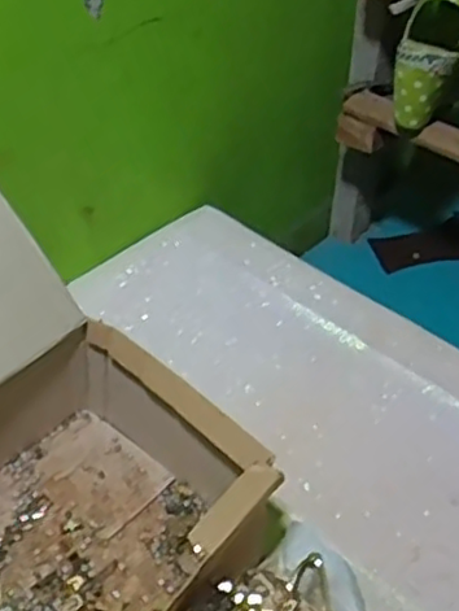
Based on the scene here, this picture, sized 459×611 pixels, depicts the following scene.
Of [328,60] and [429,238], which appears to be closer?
[328,60]

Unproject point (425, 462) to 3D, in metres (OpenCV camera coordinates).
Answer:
(0.161, 0.128, 0.664)

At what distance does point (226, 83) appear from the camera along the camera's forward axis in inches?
33.32

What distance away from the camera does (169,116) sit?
801 mm

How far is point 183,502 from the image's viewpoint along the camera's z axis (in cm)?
63.1

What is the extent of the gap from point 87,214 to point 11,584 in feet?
1.13

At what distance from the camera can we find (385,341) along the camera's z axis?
0.75 m

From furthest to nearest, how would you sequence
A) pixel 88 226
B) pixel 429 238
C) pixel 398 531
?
pixel 429 238 > pixel 88 226 > pixel 398 531

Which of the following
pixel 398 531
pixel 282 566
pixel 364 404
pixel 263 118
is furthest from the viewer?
pixel 263 118

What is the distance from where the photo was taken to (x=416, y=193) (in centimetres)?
116.4

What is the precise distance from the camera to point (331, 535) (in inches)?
24.40

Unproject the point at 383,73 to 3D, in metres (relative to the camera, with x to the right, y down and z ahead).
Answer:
(0.177, -0.267, 0.915)

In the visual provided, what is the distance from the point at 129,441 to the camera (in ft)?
2.20

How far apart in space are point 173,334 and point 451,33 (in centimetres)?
50.9

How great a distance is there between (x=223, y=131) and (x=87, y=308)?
25.9cm

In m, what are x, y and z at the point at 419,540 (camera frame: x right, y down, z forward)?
(0.145, 0.179, 0.622)

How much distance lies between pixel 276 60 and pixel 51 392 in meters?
0.47

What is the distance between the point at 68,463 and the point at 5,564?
0.09 metres

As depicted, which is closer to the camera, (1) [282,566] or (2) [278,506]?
(1) [282,566]

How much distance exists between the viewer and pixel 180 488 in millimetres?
639

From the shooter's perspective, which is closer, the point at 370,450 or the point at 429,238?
the point at 370,450

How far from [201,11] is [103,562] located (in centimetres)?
48.1

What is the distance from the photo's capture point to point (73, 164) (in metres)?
0.74
